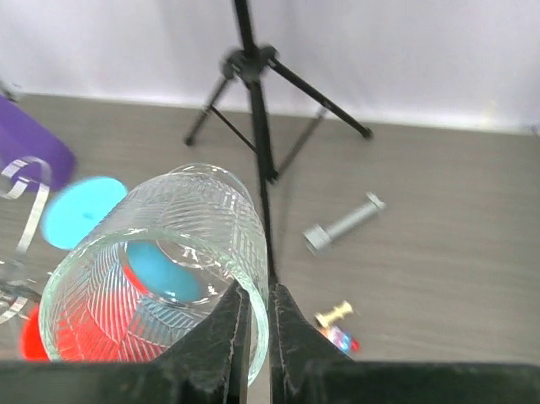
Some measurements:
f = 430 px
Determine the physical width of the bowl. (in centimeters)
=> 1.5
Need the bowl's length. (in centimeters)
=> 3.6
